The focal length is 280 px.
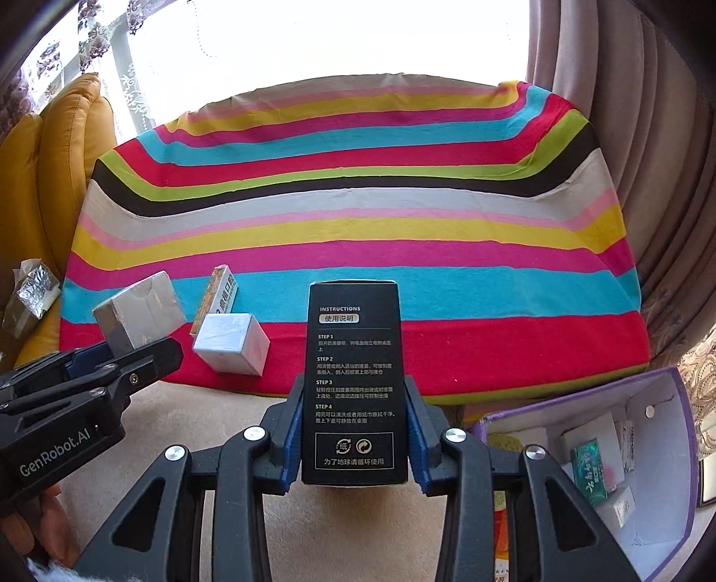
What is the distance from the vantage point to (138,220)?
1.240 ft

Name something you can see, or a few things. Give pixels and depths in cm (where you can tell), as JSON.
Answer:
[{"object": "open purple-edged box", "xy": [671, 390]}, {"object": "small white box", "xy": [233, 343], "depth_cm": 17.7}, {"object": "yellow leather chair", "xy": [58, 157]}, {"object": "gold-and-white carton", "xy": [219, 298], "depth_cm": 22.6}, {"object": "upright black box", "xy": [354, 372], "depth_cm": 10.1}, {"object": "foil wrapper", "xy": [34, 296]}]

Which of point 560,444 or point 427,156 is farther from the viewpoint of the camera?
point 427,156

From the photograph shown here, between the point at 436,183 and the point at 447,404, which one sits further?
the point at 436,183

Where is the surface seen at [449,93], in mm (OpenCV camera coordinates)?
(206, -461, 428)

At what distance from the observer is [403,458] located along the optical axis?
0.086m

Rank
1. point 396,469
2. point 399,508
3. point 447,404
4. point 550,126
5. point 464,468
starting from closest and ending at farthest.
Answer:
point 464,468 < point 396,469 < point 399,508 < point 447,404 < point 550,126

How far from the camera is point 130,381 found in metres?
0.085

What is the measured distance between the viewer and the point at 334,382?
99 mm

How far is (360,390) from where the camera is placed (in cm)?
9.8

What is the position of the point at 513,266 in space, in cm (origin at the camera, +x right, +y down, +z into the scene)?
(17.1, -4.6, 25.6)

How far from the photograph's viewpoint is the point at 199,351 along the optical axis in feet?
0.590

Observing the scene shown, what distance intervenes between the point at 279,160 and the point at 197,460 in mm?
531

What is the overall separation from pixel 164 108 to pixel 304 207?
2.078 feet

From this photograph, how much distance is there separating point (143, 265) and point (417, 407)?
1.343 feet

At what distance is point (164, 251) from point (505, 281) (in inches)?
17.15

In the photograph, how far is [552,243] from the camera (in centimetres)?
27.8

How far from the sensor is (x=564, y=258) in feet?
0.859
